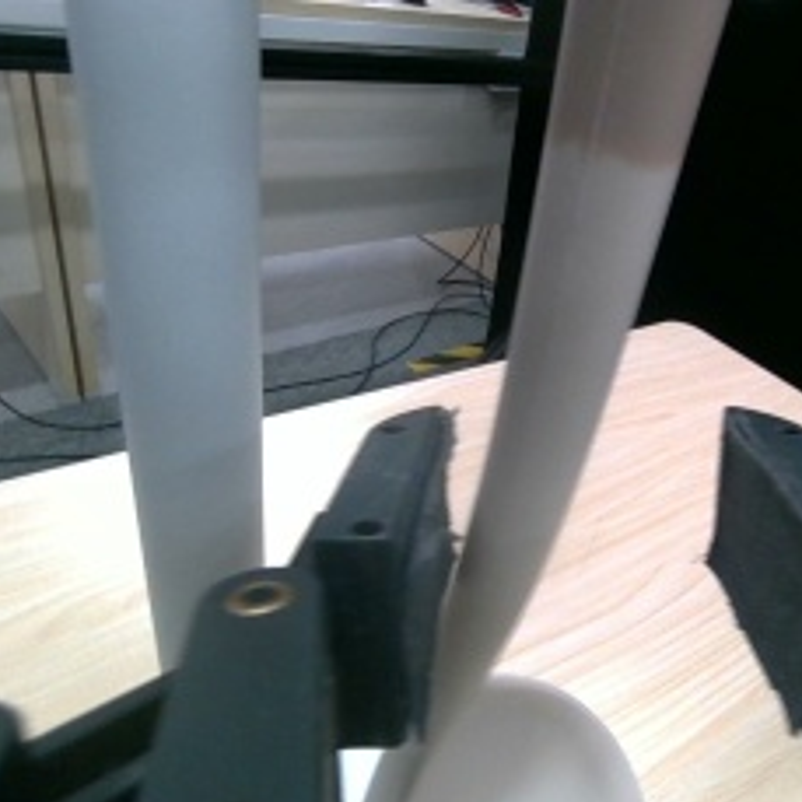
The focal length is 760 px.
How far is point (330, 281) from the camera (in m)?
1.75
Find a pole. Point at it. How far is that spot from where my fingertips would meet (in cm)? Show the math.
Where the fingertips would meet: pixel (580, 464), depth ≈ 11.2 cm
Pole: pixel (173, 316), depth ≈ 9.5 cm
Forward = object depth - fingertip depth = 9.5 - 11.2 = -1.7 cm
Right of the fingertips ≈ -5.3 cm
Down from the fingertips ≈ -1.9 cm
Total distance = sqrt(forward^2 + right^2 + down^2) = sqrt((-1.7)^2 + (-5.3)^2 + (-1.9)^2) = 5.9 cm
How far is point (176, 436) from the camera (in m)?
0.10
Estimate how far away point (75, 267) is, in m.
1.18
